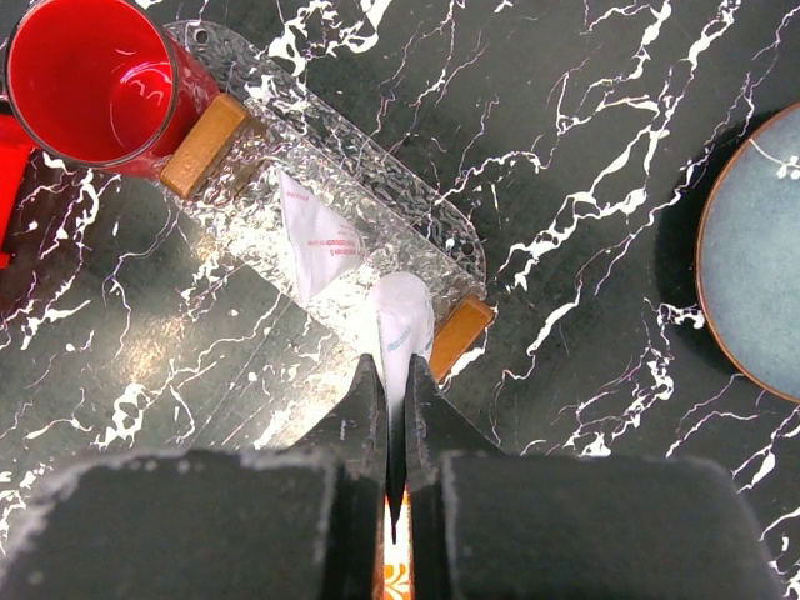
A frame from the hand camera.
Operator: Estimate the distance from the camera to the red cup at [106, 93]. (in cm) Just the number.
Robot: 31.3
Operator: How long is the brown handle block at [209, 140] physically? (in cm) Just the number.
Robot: 5.9
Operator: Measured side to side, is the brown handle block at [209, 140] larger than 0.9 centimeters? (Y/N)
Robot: Y
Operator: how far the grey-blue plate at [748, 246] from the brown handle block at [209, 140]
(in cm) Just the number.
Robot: 35.1
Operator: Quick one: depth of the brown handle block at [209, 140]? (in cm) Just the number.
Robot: 25.7
